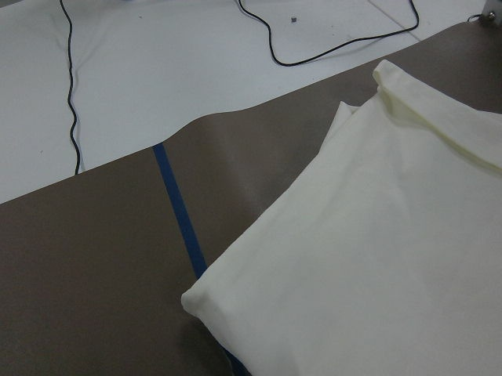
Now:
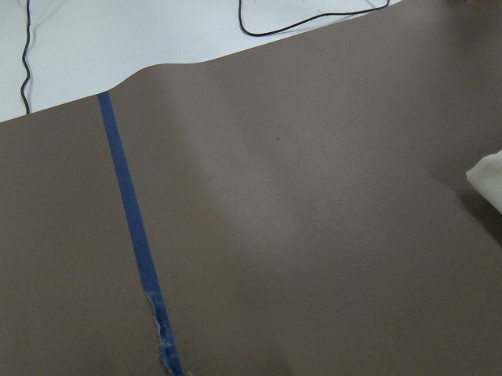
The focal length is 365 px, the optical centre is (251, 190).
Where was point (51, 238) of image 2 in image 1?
[126, 294]
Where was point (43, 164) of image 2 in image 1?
[110, 219]
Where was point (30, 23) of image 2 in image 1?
[72, 65]
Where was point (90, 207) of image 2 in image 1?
[159, 262]
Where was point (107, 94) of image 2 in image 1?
[162, 146]
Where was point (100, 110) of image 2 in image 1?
[157, 163]
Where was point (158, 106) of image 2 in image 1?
[211, 157]
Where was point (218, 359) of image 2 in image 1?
out of view
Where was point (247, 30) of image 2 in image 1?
[279, 60]
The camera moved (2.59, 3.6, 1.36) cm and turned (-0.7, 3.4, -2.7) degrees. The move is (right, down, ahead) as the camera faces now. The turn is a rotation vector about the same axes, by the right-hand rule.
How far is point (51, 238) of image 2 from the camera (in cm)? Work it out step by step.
In image 1: (126, 294)
Lens distortion: small
With the camera's turn undone = (126, 294) rotated by (0.7, -3.4, 2.7) degrees = (97, 285)
Disparity in y = 285 - 238 = 47 px
Pixels from centre = 285 - 190 = 95 px
Depth = (focal length × move down - pixels from centre × move ahead) / disparity = (365 × 3.6 - 95 × 1.36) / 47 = (1314 - 129.2) / 47 = 1184.8 / 47 = 25.2 cm
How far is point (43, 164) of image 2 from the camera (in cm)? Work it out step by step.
In image 1: (110, 219)
Lens distortion: small
With the camera's turn undone = (110, 219) rotated by (0.7, -3.4, 2.7) degrees = (83, 208)
Disparity in y = 208 - 164 = 44 px
Pixels from centre = 208 - 190 = 18 px
Depth = (focal length × move down - pixels from centre × move ahead) / disparity = (365 × 3.6 - 18 × 1.36) / 44 = (1314 - 24.48) / 44 = 1289.52 / 44 = 29.3 cm
